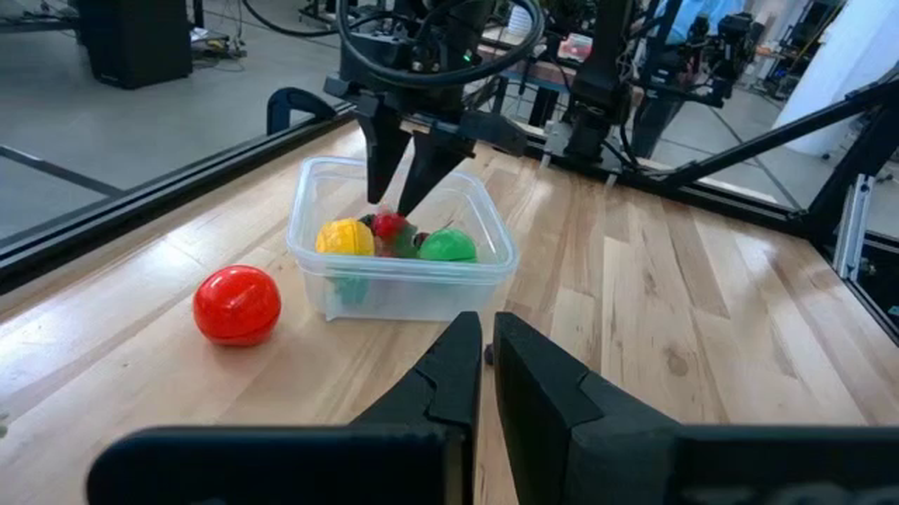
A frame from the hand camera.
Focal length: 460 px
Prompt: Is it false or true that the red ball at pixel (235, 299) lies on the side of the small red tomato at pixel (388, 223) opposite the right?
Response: True

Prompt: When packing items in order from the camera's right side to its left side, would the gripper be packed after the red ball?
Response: No

